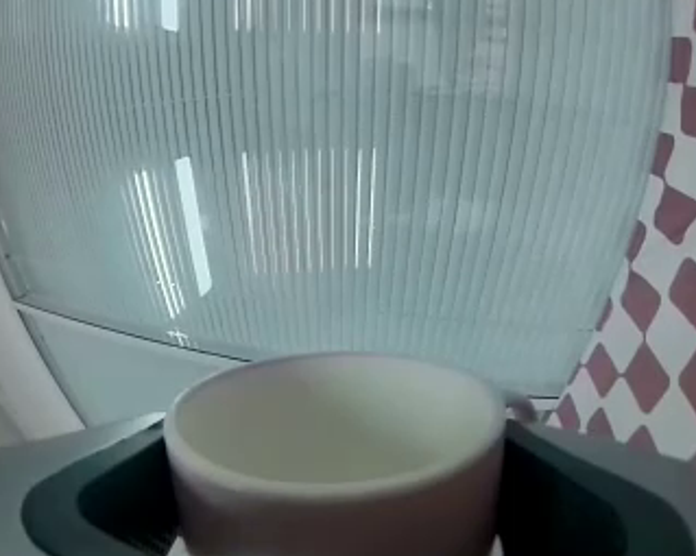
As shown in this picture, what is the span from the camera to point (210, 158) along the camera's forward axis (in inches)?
21.43

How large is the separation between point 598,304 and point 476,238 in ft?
0.901

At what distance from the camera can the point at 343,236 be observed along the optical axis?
574mm

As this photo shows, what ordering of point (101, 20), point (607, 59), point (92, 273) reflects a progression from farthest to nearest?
point (92, 273), point (101, 20), point (607, 59)

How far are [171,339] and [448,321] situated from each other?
2.210ft

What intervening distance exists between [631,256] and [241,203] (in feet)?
2.254

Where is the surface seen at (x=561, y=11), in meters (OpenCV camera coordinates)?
(0.298, -0.366, 0.333)

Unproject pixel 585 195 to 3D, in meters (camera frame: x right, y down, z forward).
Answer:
(0.380, -0.130, 0.453)

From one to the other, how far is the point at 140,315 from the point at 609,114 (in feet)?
3.485

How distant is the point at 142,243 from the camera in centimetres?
66.8

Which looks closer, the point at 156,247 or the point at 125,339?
the point at 156,247

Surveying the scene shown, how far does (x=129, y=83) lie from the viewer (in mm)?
494

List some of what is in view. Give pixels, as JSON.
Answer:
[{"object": "cup", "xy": [334, 500]}]

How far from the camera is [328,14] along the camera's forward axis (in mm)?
400

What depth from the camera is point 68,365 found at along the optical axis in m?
0.997

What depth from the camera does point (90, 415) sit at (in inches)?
46.09

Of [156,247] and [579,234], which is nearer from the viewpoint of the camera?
[579,234]

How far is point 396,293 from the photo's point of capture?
608 millimetres
